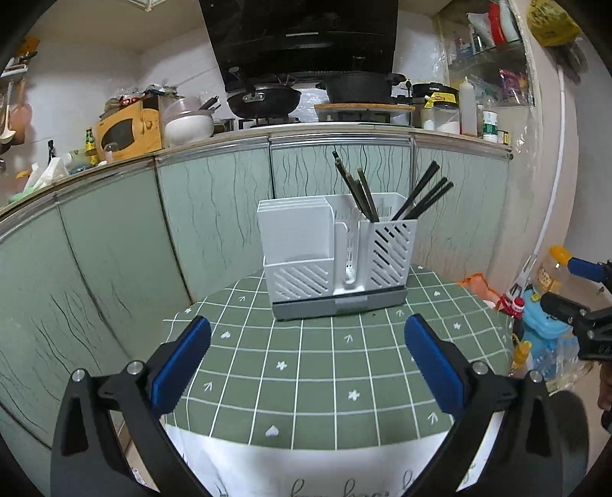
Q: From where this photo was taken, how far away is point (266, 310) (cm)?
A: roughly 41.4 cm
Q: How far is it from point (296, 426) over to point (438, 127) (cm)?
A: roughly 92.0 cm
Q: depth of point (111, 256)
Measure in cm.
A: roughly 52.7 cm
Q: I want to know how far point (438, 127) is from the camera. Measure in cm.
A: roughly 65.3 cm
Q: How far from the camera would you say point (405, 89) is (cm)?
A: roughly 98.6 cm
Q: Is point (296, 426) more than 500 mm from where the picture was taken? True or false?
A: false
